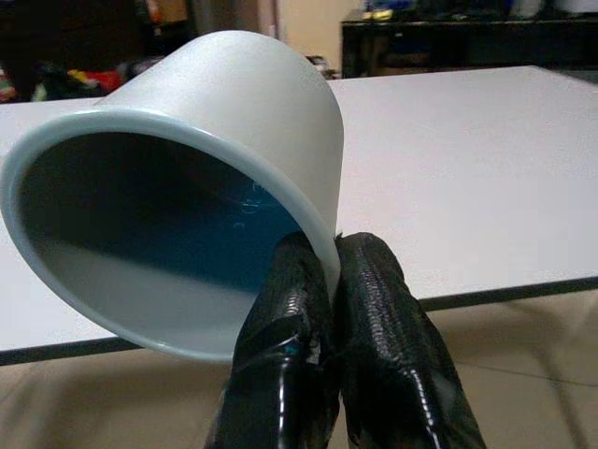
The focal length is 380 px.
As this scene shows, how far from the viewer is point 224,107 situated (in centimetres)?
7.6

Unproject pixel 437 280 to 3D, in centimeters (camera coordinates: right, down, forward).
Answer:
(9.9, 4.2, 27.3)

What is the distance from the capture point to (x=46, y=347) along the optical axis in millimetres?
228

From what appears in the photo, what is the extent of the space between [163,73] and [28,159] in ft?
0.11

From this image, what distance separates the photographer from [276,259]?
0.244ft

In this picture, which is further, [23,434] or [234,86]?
[23,434]

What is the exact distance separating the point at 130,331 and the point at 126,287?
13 millimetres

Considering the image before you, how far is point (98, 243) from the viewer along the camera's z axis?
0.329 ft

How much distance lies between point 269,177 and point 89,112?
34 millimetres

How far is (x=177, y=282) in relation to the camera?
0.12 metres

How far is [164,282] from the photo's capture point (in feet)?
0.37

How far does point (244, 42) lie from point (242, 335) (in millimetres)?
81

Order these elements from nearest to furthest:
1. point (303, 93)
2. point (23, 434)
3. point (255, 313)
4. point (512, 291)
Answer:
point (255, 313)
point (303, 93)
point (512, 291)
point (23, 434)

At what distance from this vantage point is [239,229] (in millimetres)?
142

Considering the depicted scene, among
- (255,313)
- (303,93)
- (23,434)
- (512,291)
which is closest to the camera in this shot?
(255,313)

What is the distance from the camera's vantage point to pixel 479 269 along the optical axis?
0.28 meters

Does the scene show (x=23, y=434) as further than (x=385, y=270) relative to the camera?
Yes

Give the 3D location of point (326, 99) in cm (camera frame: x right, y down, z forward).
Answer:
(0.8, -3.8, 11.8)

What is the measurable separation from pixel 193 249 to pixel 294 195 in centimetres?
6.9

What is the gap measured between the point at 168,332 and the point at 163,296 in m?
0.01

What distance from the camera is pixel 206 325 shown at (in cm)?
10.9

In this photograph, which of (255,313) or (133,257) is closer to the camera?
(255,313)

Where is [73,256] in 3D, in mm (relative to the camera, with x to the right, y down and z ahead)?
(-55, 8, 91)
